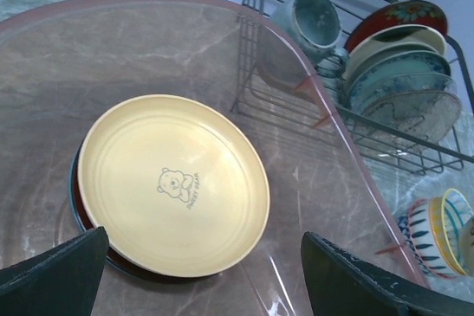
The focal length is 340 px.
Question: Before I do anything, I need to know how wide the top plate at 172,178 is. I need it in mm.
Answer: It's about 196mm across.

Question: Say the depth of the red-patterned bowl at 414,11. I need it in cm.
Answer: Its depth is about 49.2cm.

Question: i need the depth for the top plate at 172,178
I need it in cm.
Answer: The camera is 36.2cm from the top plate at 172,178.

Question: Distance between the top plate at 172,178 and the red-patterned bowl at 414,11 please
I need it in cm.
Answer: About 44.2cm, straight-line.

